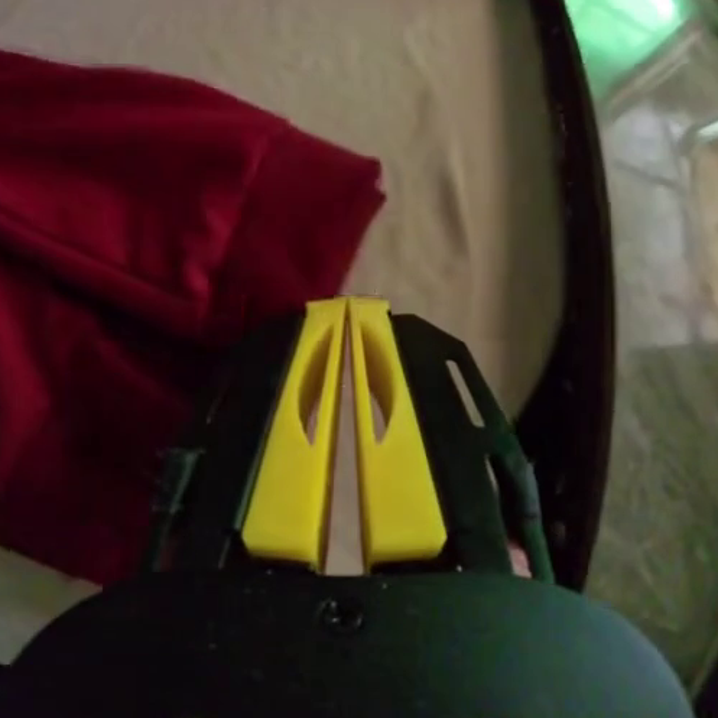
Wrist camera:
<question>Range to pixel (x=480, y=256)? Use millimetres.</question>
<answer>Its depth is about 227 millimetres.</answer>
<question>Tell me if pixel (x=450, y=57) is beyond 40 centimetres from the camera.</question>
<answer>No</answer>
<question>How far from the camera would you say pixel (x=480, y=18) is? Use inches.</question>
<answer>It's about 9.6 inches away.</answer>
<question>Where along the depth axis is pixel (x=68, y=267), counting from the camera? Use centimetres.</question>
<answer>15.4 centimetres from the camera.</answer>
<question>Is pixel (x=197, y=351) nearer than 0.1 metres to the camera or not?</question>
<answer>No</answer>
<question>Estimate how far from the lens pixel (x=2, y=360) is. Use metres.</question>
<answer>0.139 metres.</answer>
